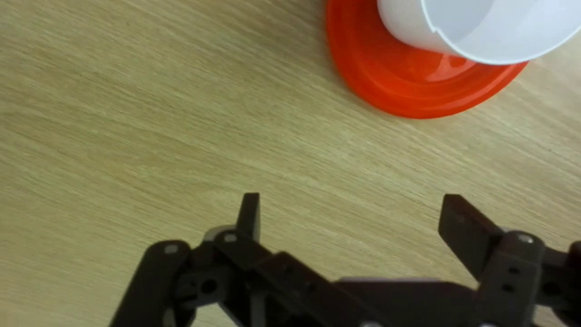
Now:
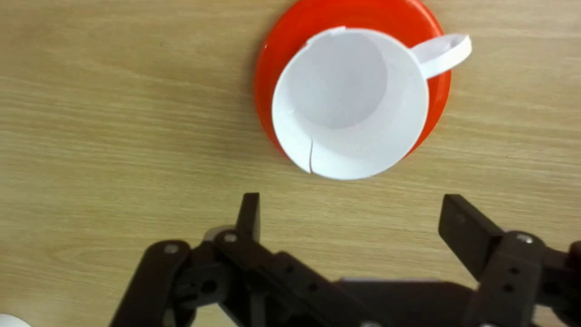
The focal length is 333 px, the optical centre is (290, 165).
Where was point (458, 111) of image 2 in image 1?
[527, 80]
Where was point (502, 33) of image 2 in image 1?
out of view
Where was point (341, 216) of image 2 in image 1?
[361, 164]
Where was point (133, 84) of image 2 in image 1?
out of view
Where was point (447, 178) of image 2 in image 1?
[485, 155]
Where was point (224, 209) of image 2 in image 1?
[232, 112]
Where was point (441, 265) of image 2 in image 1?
[438, 255]
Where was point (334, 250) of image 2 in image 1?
[336, 205]
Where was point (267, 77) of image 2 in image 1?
out of view
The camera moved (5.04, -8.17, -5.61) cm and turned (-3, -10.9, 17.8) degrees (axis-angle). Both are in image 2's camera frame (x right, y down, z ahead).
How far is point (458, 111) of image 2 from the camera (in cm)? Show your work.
Match in image 1: (527, 80)
Lens distortion: small
With the camera's turn undone = (527, 80) rotated by (3, 10.9, -17.8) degrees = (594, -48)
Shift in y = -48 - 111 = -159 px
Pixels from centre = -48 - 165 = -213 px
Depth = (focal length * move down - pixels from centre * move ahead) / shift = (333 * (-8.17) - (-213) * (-5.61)) / (-159) = (-2720.61 - 1194.93) / (-159) = -3915.54 / (-159) = 24.6 cm
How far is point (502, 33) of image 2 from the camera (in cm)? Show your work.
Match in image 1: out of view, so can't triangulate
Estimated depth: about 22.2 cm
